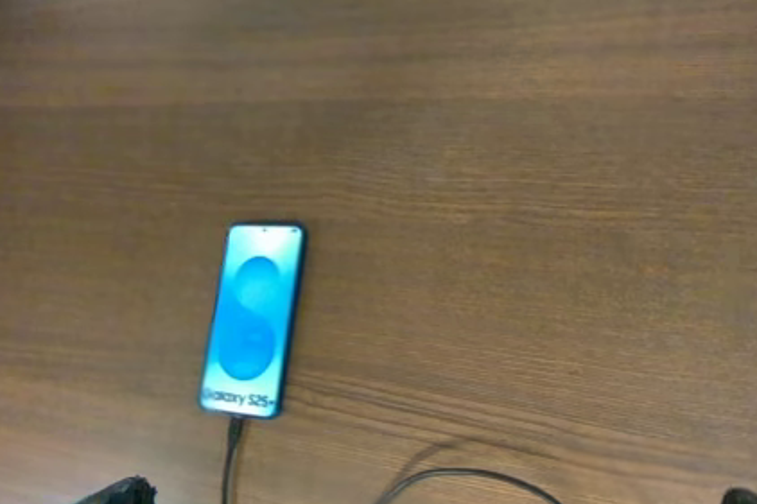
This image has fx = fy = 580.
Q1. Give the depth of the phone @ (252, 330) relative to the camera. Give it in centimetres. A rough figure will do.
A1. 47

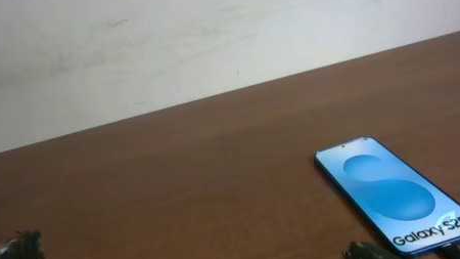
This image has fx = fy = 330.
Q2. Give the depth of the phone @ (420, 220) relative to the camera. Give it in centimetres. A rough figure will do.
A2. 28

